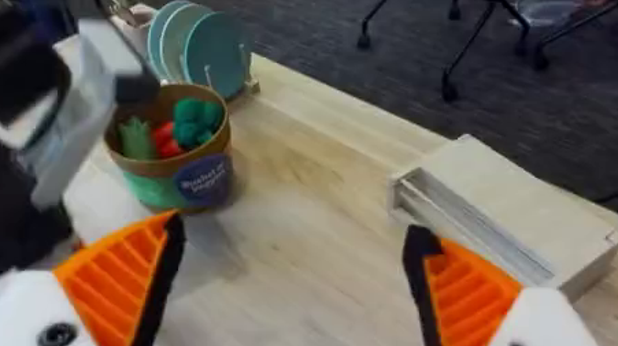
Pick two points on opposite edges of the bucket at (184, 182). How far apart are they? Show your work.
Real span ≈ 13.1 cm
Edge pixels: (108, 147), (229, 147)
Span in the image = 229 - 108 = 121 px
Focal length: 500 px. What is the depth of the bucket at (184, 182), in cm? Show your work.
Depth = focal length * real span / span in the image = 500 * 13.1 / 121 = 54.1 cm
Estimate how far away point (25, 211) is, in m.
0.351
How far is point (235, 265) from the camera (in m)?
0.520
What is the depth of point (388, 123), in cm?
65.4
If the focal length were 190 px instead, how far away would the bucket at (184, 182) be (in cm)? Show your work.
Depth = focal length * real span / span in the image = 190 * 13.1 / 121 = 20.6 cm
